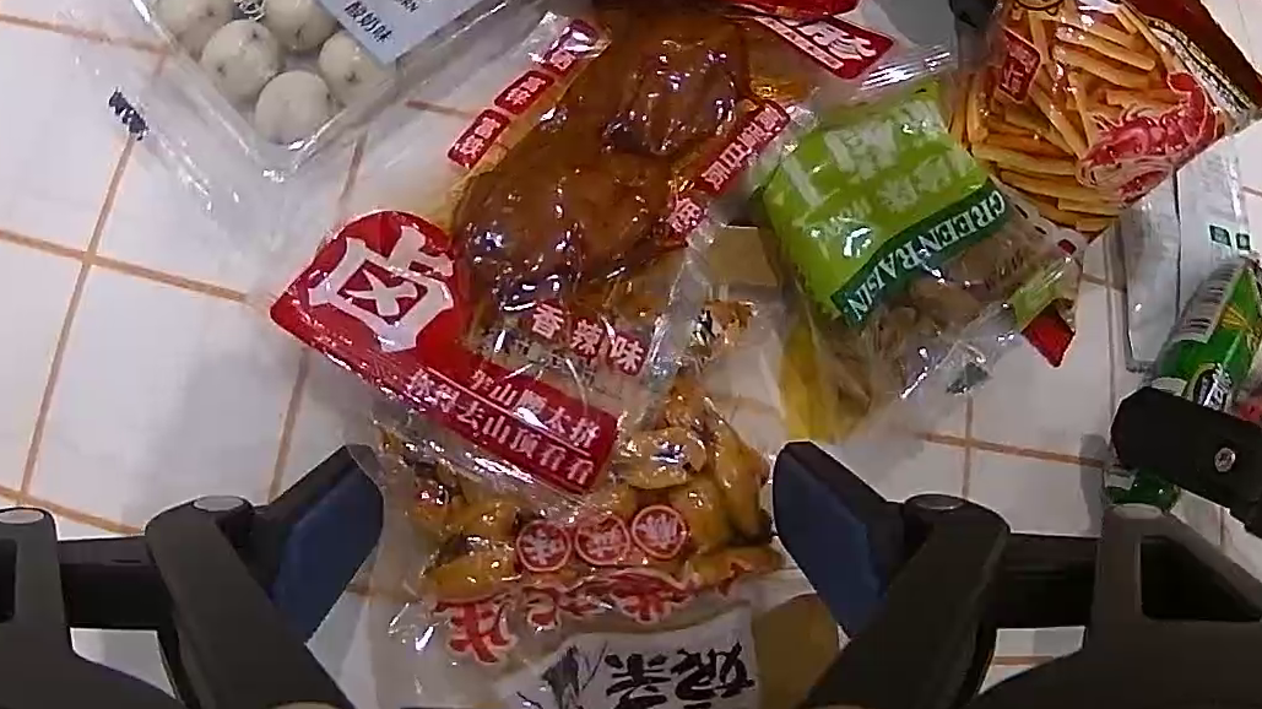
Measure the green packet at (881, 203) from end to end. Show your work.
True size ≈ 3.5 cm
Edges: (829, 118), (924, 273)
Apparent size = sqrt((924 - 829)^2 + (273 - 118)^2) = 182 px
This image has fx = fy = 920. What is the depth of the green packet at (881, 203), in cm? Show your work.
Depth = focal length * true size / apparent size = 920 * 3.5 / 182 = 17.7 cm
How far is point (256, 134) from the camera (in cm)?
17.1
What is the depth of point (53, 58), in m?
0.17
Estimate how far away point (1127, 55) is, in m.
0.16
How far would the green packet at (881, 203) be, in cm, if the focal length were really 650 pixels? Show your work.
Depth = focal length * true size / apparent size = 650 * 3.5 / 182 = 12.5 cm
